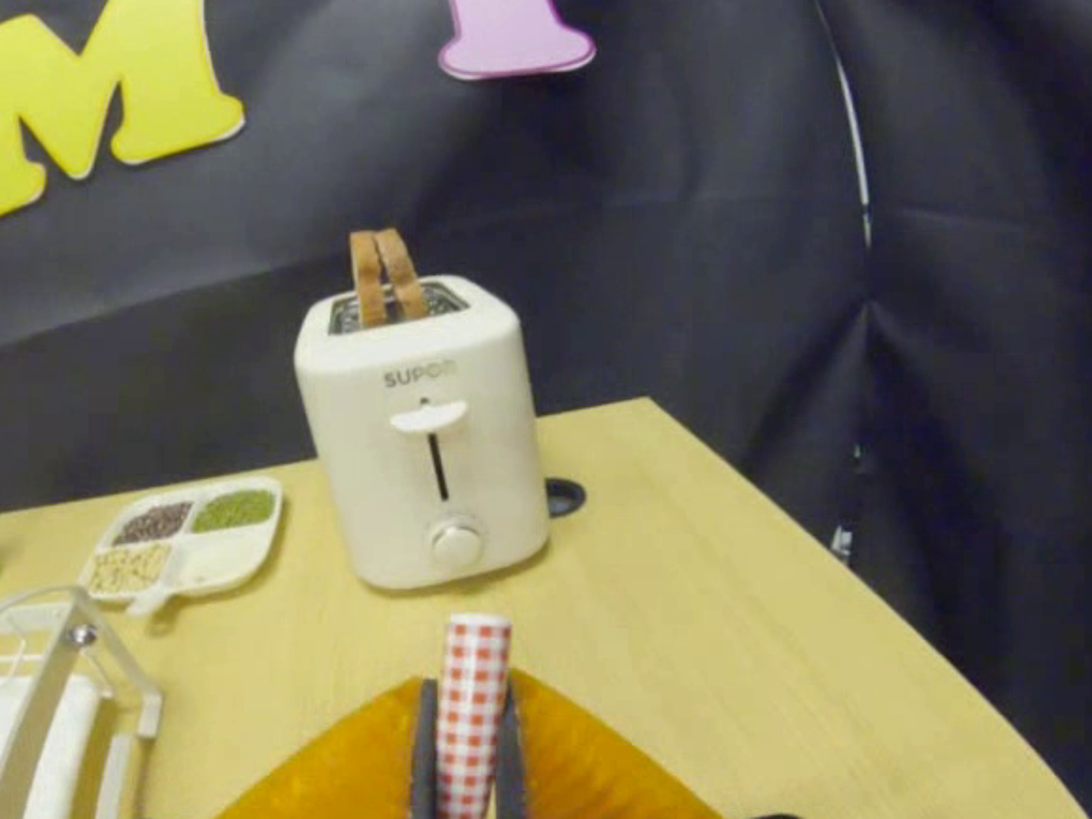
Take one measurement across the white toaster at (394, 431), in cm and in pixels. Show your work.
True size ≈ 11.8 cm
Opposite edges: (317, 447), (532, 405)
Apparent size = √((532 - 317)² + (447 - 405)²) = 219 px
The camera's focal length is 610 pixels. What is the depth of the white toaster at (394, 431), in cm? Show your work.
Distance from the camera = focal length · true size / apparent size = 610 · 11.8 / 219 = 32.9 cm
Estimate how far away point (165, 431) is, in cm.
60.1
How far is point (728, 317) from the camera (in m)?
0.630
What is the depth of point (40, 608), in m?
0.242
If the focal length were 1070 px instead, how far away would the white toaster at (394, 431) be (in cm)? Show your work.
Distance from the camera = focal length · true size / apparent size = 1070 · 11.8 / 219 = 57.7 cm
